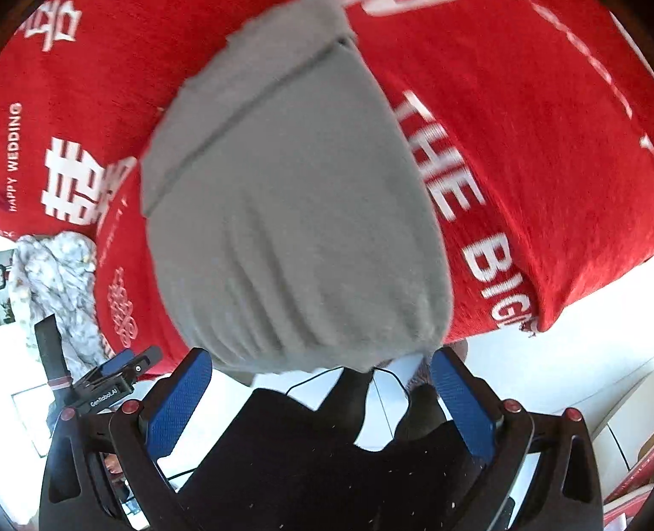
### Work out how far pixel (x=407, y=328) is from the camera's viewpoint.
Roughly 8.6 in

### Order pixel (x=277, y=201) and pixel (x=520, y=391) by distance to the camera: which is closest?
Pixel (x=277, y=201)

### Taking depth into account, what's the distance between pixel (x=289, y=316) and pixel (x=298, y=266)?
Roughly 2.1 in

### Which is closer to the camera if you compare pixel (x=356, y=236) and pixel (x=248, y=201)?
Pixel (x=356, y=236)

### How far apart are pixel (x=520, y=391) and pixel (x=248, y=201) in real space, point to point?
Roughly 38.2 in

